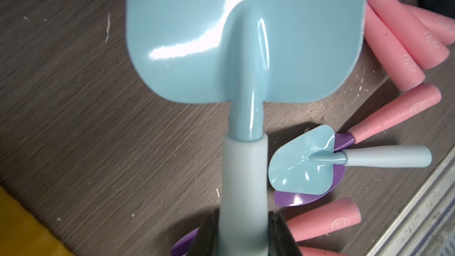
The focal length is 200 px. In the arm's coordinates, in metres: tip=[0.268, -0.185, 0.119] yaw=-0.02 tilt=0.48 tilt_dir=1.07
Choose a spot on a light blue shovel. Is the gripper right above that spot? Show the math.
Light blue shovel: pixel (245, 23)
Spot straight below the gripper: (239, 226)
Offset right in the picture ≈ -0.005 m, after correcting for the viewing angle (in raw pixels, the point is right of the landing spot)
Offset up in the picture ≈ 0.081 m
Picture right, in the arm's axes = (cos(yaw), sin(yaw)) = (cos(-0.02), sin(-0.02)) = (1.000, -0.020)
Picture up, in the arm's axes = (-sin(yaw), cos(yaw)) = (0.020, 1.000)
Move = offset right × picture right + offset up × picture up = -0.005 × (1.000, -0.020) + 0.081 × (0.020, 1.000) = (-0.003, 0.081) m
New position = tip + move = (0.268, -0.185) + (-0.003, 0.081) = (0.265, -0.104) m
Length of the move = √((-0.003)² + 0.081²) = 0.081 m
Lined up (within 0.02 m)? 0.081 ≥ 0.02, so no
